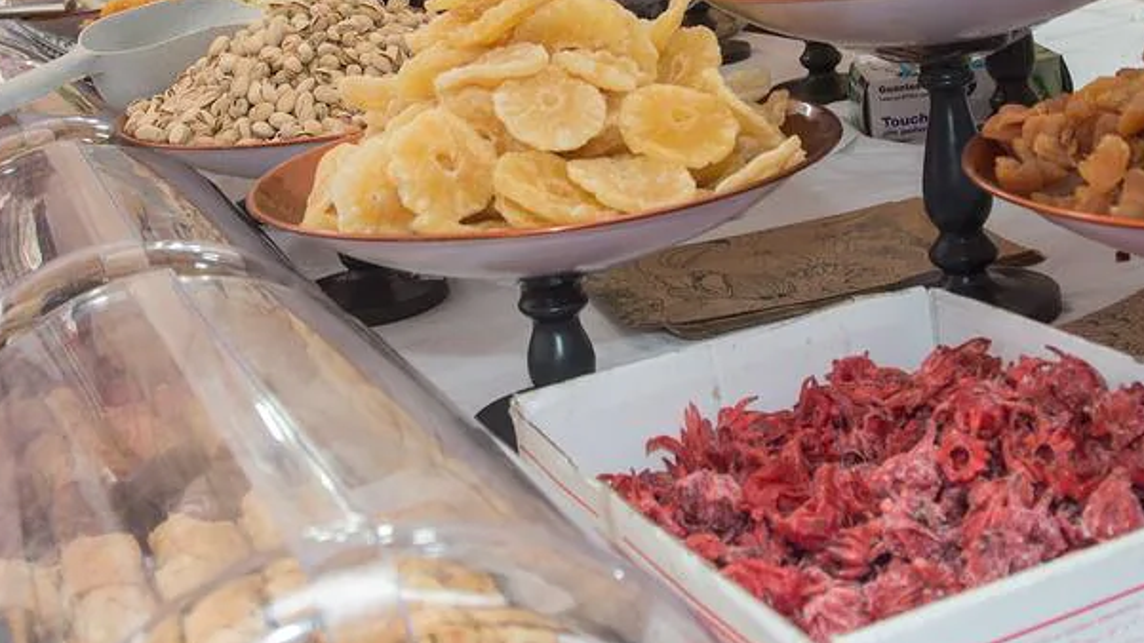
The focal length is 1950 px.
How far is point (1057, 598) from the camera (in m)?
0.925
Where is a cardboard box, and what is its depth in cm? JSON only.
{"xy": [1002, 638], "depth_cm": 91.7}
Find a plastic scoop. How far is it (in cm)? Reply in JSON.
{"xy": [124, 54], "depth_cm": 183.2}
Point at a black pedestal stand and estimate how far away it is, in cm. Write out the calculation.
Location: (967, 196)
Endpoints: (929, 48), (1002, 307)
Size in the image = √((1002 − 929)² + (307 − 48)²) = 269 px
True size ≈ 20.6 cm
Depth = focal length × true size ÷ size in the image = 1950 × 20.6 ÷ 269 = 149.3 cm
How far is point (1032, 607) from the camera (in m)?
0.920
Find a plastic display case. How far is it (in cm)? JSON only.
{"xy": [40, 233], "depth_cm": 138.2}
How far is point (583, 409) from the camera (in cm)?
118.1
